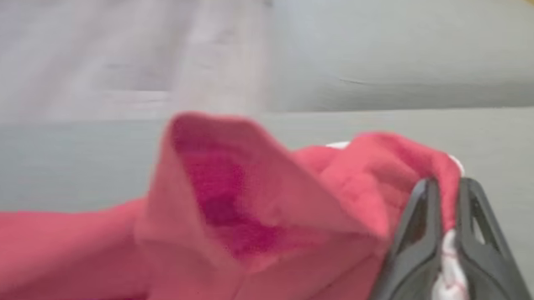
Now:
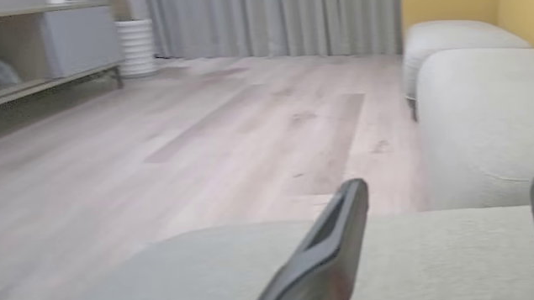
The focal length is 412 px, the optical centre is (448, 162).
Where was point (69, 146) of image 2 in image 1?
out of view
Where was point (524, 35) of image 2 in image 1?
out of view
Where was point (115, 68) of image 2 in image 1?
out of view
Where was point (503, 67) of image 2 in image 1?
out of view
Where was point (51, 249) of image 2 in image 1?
out of view
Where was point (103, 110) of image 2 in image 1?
out of view
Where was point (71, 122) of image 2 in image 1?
out of view
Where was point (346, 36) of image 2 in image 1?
out of view
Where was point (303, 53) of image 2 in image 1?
out of view
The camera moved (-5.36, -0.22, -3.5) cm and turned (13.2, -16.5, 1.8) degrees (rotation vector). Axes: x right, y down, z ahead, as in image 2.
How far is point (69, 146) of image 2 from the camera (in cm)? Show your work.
Match in image 1: out of view, so can't triangulate
Estimated depth ≈ 155.9 cm
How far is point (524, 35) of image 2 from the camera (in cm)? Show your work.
Match in image 1: out of view, so can't triangulate
Estimated depth ≈ 214.6 cm
